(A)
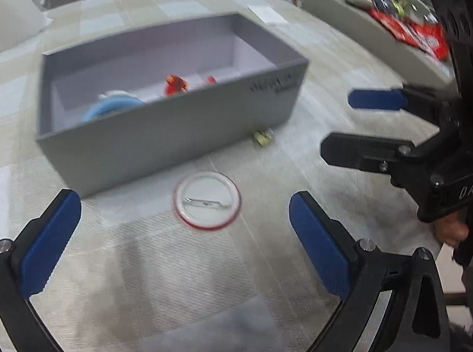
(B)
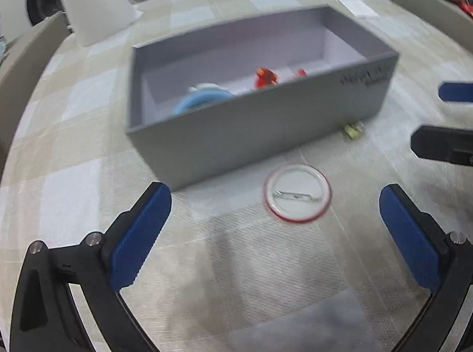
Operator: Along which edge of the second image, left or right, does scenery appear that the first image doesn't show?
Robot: Left
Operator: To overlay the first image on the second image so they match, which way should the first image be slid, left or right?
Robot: Right
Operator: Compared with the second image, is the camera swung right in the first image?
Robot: Yes
